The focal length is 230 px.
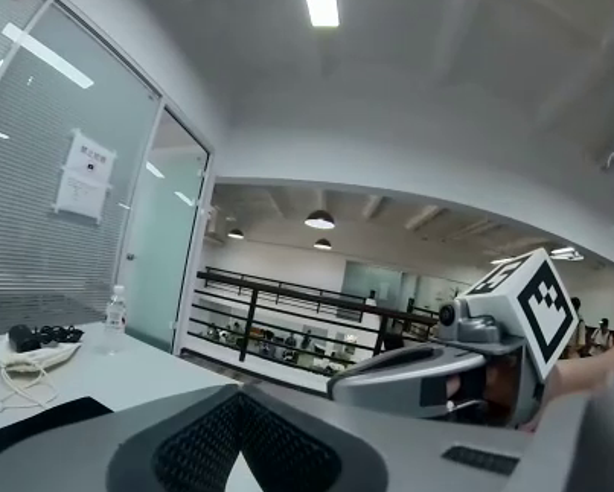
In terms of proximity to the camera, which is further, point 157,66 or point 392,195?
point 392,195

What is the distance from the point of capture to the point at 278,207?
15.571ft

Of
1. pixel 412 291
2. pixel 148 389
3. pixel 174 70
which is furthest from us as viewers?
pixel 412 291

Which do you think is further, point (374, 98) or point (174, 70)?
point (374, 98)

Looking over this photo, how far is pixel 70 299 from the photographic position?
0.852 m

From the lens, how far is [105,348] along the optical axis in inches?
18.77

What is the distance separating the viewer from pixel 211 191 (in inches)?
93.76

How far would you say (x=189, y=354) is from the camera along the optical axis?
2.161 metres

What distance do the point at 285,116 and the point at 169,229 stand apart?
71.17 inches

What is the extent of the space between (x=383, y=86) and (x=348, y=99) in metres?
0.470

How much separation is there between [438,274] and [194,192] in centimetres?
510.3

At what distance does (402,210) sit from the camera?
503.2cm

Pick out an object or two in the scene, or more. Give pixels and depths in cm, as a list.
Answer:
- bag (37, 355): 24.9 cm

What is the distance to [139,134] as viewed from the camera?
129.1cm

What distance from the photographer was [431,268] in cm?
507.0

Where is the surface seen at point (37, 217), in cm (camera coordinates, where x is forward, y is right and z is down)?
(63.8, -128.2, -19.8)

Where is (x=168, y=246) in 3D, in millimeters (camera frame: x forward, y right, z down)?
(1918, -1301, -24)

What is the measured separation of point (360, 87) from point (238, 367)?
11.203ft
